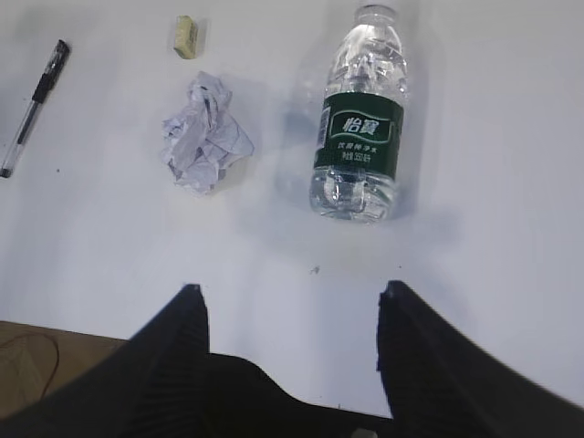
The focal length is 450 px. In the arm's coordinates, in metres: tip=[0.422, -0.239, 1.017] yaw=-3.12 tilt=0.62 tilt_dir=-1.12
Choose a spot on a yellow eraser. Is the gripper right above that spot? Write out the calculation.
Yellow eraser: pixel (185, 34)
Where the gripper would land: (371, 272)
Gap right in the picture ≈ -0.158 m
Gap up in the picture ≈ 0.214 m
Picture right, in the arm's axes = (cos(yaw), sin(yaw)) = (cos(-3.12), sin(-3.12)) = (-1.000, -0.022)
Picture up, in the arm's axes = (-sin(yaw), cos(yaw)) = (0.022, -1.000)
Move = gap right × picture right + gap up × picture up = -0.158 × (-1.000, -0.022) + 0.214 × (0.022, -1.000) = (0.163, -0.211) m
Goal = tip + move = (0.422, -0.239) + (0.163, -0.211) = (0.585, -0.450) m
Length of the move = √(0.163² + (-0.211)²) = 0.267 m
Lined up (within 0.02 m)? 0.267 ≥ 0.02, so no
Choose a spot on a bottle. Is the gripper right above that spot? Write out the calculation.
Bottle: pixel (353, 187)
Where the gripper would land: (371, 272)
Gap right in the picture ≈ -0.005 m
Gap up in the picture ≈ 0.059 m
Picture right, in the arm's axes = (cos(yaw), sin(yaw)) = (cos(-3.12), sin(-3.12)) = (-1.000, -0.022)
Picture up, in the arm's axes = (-sin(yaw), cos(yaw)) = (0.022, -1.000)
Move = gap right × picture right + gap up × picture up = -0.005 × (-1.000, -0.022) + 0.059 × (0.022, -1.000) = (0.006, -0.059) m
Goal = tip + move = (0.422, -0.239) + (0.006, -0.059) = (0.428, -0.298) m
Length of the move = √(0.006² + (-0.059)²) = 0.059 m
Lined up (within 0.02 m)? 0.059 ≥ 0.02, so no
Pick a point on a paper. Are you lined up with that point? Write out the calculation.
Paper: pixel (205, 139)
Where the gripper would land: (371, 272)
Gap right in the picture ≈ -0.124 m
Gap up in the picture ≈ 0.108 m
Picture right, in the arm's axes = (cos(yaw), sin(yaw)) = (cos(-3.12), sin(-3.12)) = (-1.000, -0.022)
Picture up, in the arm's axes = (-sin(yaw), cos(yaw)) = (0.022, -1.000)
Move = gap right × picture right + gap up × picture up = -0.124 × (-1.000, -0.022) + 0.108 × (0.022, -1.000) = (0.126, -0.105) m
Goal = tip + move = (0.422, -0.239) + (0.126, -0.105) = (0.548, -0.344) m
Length of the move = √(0.126² + (-0.105)²) = 0.164 m
Lined up (within 0.02 m)? 0.164 ≥ 0.02, so no
